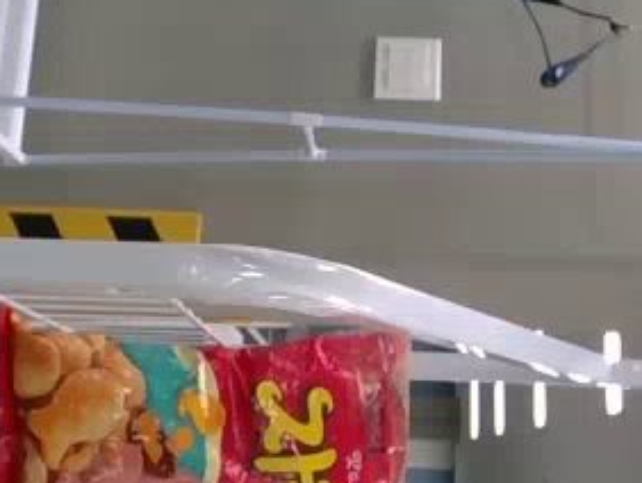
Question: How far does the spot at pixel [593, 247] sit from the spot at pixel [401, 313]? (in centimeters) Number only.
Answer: 133.8

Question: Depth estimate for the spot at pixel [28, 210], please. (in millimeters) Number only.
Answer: 1626

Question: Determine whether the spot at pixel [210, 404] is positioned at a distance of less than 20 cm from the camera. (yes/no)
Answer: no

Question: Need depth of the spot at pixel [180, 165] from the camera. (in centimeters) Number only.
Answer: 166.4

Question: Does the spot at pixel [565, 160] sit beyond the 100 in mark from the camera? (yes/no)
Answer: no

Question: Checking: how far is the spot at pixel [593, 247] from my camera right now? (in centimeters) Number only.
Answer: 158.4

